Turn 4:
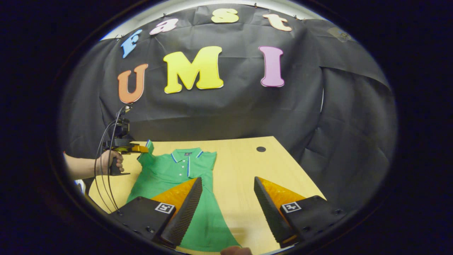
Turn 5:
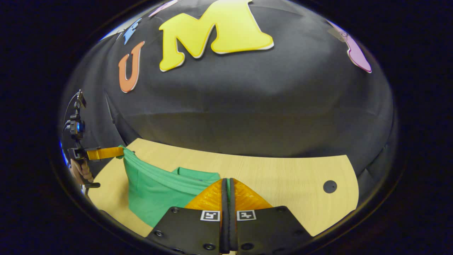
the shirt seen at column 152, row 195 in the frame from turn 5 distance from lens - 23.0 centimetres
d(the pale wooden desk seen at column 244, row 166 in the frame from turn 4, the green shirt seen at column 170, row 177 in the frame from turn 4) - 33.3 centimetres
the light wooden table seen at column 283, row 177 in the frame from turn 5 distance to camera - 26.6 centimetres
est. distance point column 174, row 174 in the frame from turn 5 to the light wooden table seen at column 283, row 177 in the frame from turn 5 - 31.9 centimetres
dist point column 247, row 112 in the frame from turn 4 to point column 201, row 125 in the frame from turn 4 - 28.9 centimetres
